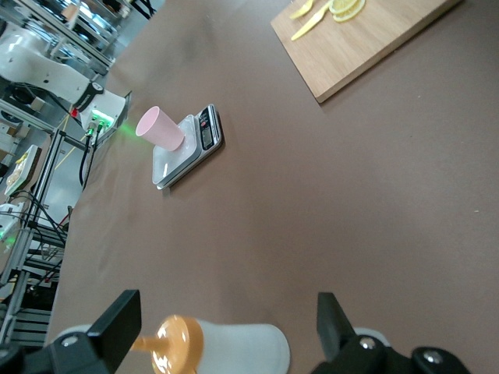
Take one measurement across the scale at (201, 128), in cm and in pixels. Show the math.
Real size ≈ 20.2 cm
Opposite edges: (153, 171), (219, 118)
Size in the image = √((219 − 153)² + (171 − 118)²) = 85 px
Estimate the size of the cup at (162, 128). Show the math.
Real size ≈ 10.4 cm
Opposite edges: (141, 118), (183, 139)
Size in the image = √((183 − 141)² + (139 − 118)²) = 47 px
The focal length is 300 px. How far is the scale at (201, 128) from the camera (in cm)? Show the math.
Depth = focal length × real size / size in the image = 300 × 20.2 / 85 = 71.3 cm
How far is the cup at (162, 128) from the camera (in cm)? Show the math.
Depth = focal length × real size / size in the image = 300 × 10.4 / 47 = 66.4 cm
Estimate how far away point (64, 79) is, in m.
1.04
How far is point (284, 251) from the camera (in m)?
0.43
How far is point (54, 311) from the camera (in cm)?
81.0
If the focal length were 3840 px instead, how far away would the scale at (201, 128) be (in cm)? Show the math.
Depth = focal length × real size / size in the image = 3840 × 20.2 / 85 = 912.6 cm
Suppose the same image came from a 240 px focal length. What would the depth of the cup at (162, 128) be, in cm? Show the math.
Depth = focal length × real size / size in the image = 240 × 10.4 / 47 = 53.1 cm
